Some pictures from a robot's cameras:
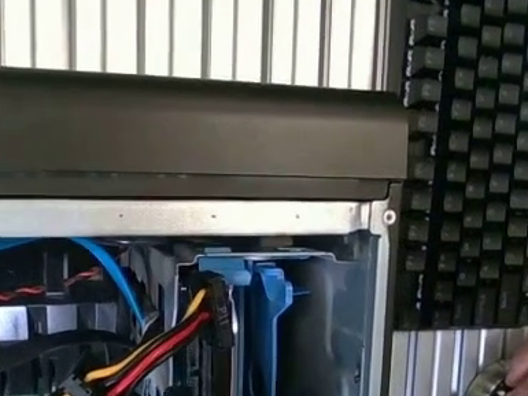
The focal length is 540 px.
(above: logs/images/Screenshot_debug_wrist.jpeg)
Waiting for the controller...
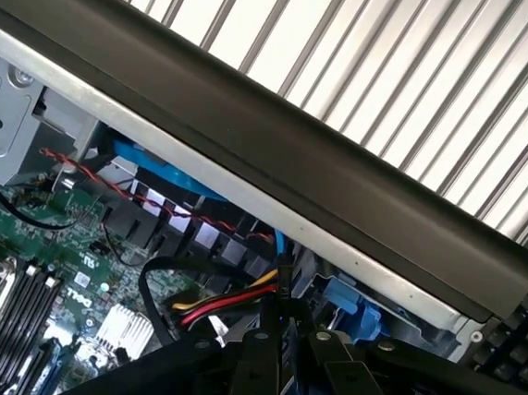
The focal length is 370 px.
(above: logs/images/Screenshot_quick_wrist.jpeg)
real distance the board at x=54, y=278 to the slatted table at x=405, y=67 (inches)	14
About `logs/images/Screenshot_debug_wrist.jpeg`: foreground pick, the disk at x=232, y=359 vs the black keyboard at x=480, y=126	disk
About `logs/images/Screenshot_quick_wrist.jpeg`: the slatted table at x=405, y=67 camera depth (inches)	12
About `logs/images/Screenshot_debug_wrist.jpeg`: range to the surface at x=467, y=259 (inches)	15
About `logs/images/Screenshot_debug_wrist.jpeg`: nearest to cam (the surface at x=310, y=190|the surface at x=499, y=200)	surface at x=310, y=190
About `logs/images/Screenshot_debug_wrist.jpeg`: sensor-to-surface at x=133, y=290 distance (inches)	9
